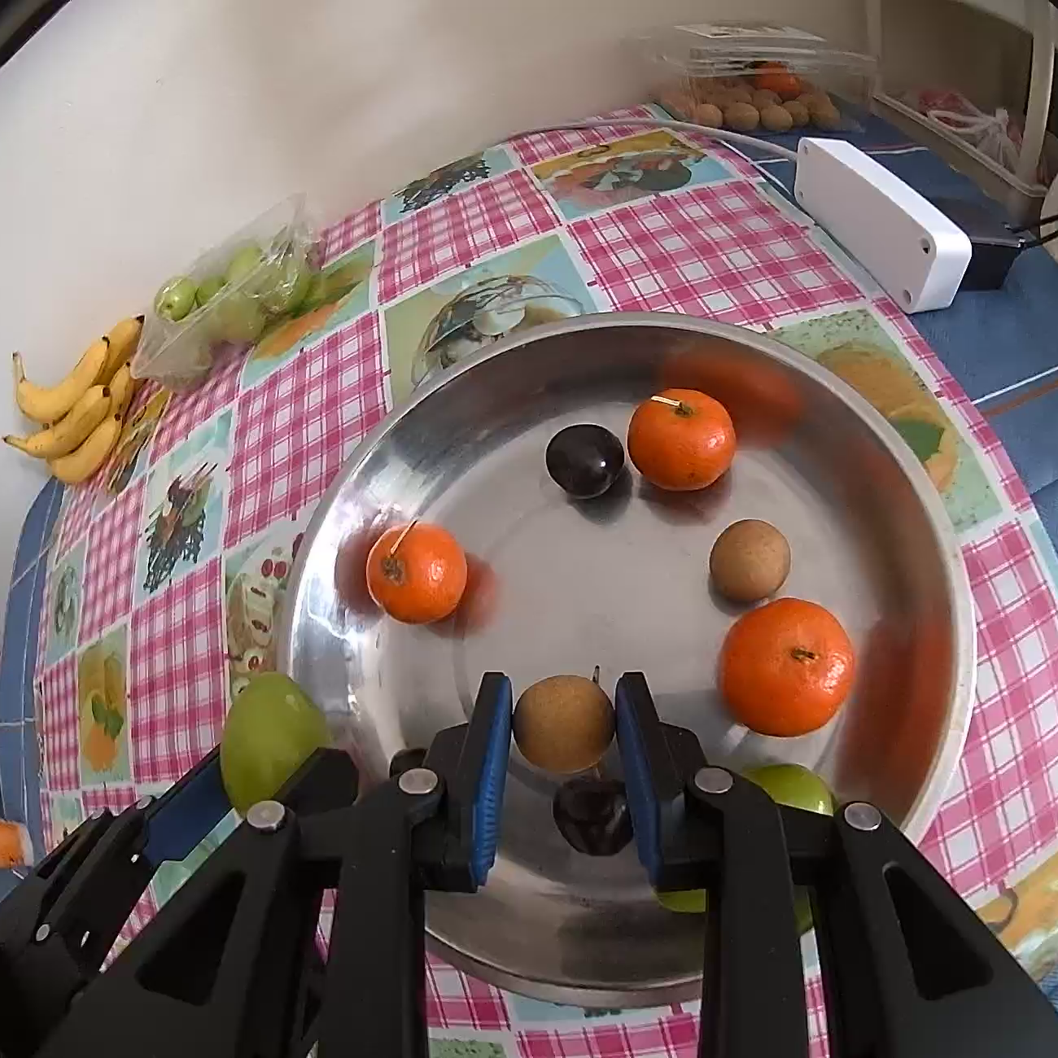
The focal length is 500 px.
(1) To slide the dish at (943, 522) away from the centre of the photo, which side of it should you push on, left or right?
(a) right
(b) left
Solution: b
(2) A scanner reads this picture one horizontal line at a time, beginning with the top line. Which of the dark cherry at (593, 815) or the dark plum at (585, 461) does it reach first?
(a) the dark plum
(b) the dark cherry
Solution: a
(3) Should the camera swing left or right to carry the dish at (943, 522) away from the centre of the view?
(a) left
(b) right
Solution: a
